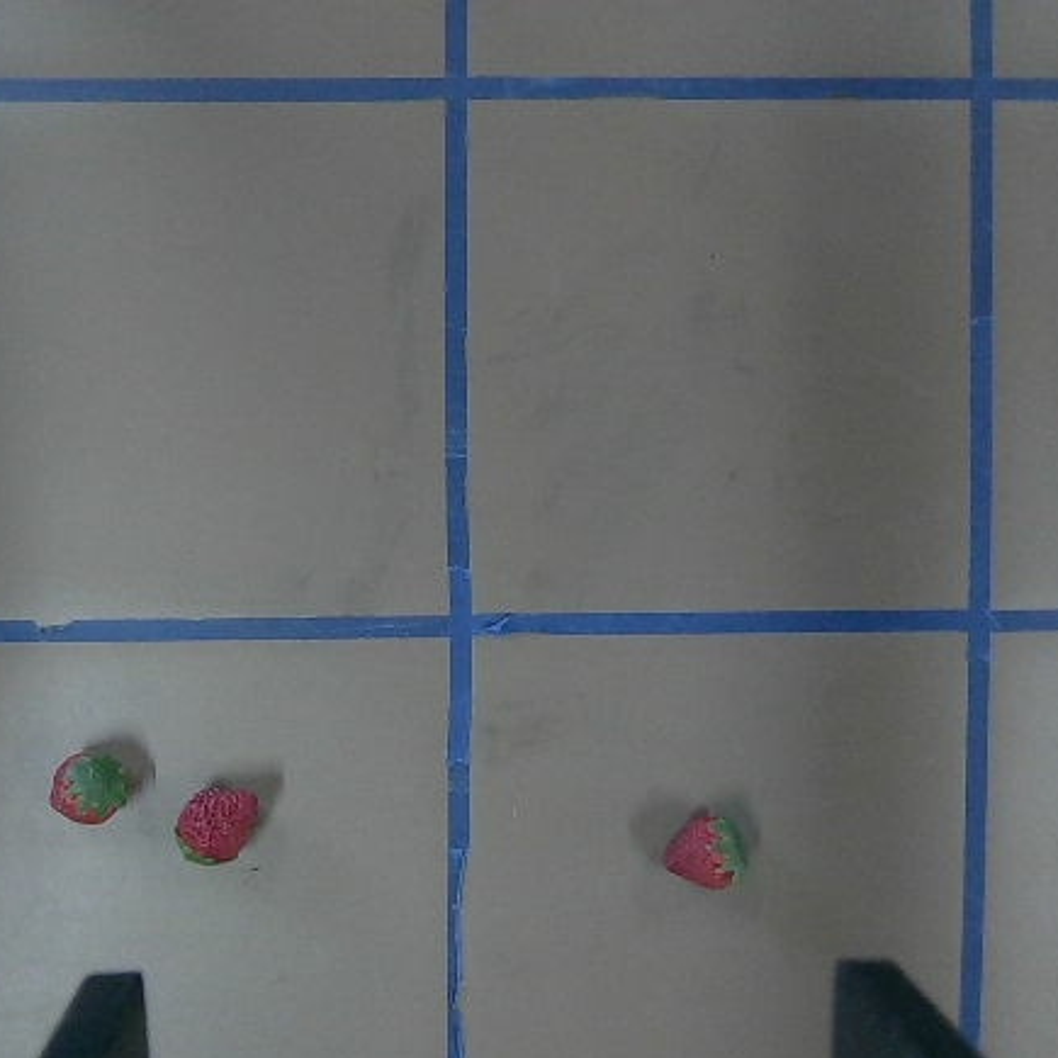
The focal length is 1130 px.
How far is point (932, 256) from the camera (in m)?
0.505
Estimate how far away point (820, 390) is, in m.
0.507
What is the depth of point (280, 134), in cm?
49.6
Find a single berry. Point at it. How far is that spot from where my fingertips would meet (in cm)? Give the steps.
Where the fingertips would meet: at (483, 994), depth: about 16.0 cm
Single berry: at (704, 847), depth: about 49.2 cm
Forward = object depth - fingertip depth = 49.2 - 16.0 = 33.2 cm
Right of the fingertips: about 12.2 cm
Down from the fingertips: about 5.6 cm
Distance = sqrt(forward^2 + right^2 + down^2) = sqrt(33.2^2 + 12.2^2 + 5.6^2) = 35.8 cm
